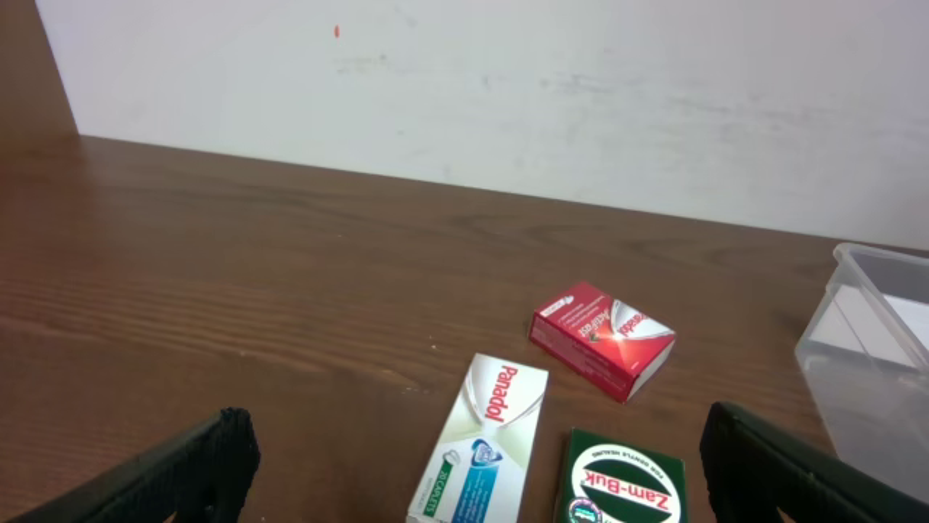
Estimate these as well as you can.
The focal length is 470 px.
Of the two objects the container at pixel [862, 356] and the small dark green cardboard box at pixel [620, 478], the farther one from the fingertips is the container.
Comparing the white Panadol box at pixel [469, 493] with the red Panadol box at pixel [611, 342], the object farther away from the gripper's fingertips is the red Panadol box.
